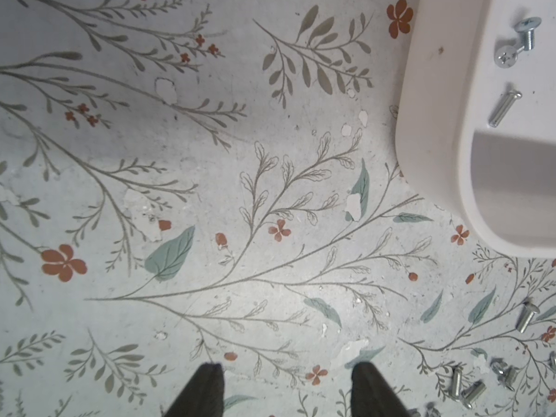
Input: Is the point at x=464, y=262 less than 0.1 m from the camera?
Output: no
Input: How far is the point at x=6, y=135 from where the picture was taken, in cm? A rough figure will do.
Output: 14 cm
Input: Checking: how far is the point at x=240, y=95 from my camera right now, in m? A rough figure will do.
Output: 0.16 m
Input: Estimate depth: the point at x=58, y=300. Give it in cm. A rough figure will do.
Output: 16 cm
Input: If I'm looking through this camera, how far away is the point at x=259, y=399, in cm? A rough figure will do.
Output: 21 cm
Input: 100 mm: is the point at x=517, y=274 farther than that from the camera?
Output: yes
